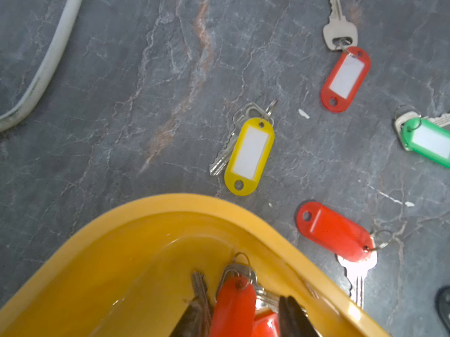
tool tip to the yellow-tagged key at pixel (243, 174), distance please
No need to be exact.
7 cm
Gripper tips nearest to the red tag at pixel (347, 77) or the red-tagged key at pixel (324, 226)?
the red-tagged key
